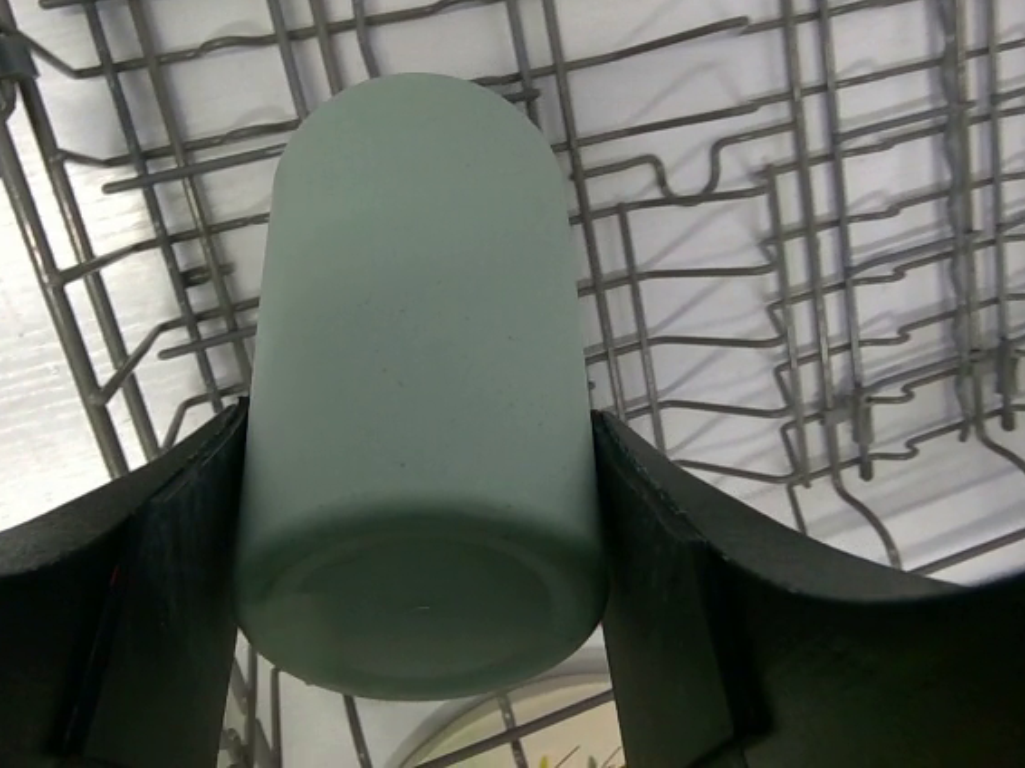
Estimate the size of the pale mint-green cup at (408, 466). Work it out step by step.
Real size: about 12.0 cm
Opposite edges: (370, 82), (432, 698)
Size in pixels = sqrt((432 - 370)^2 + (698 - 82)^2) = 619 px
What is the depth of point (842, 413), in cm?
33.4
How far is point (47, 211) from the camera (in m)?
0.239
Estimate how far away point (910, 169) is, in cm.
31.6
